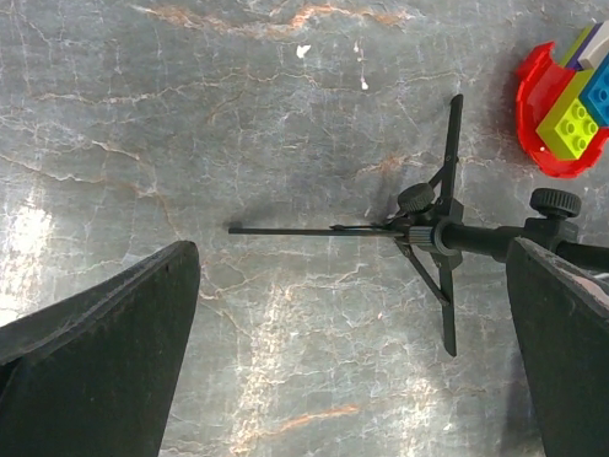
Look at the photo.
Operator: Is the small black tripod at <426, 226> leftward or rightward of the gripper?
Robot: right
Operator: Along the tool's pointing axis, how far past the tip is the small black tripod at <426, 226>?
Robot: roughly 92mm
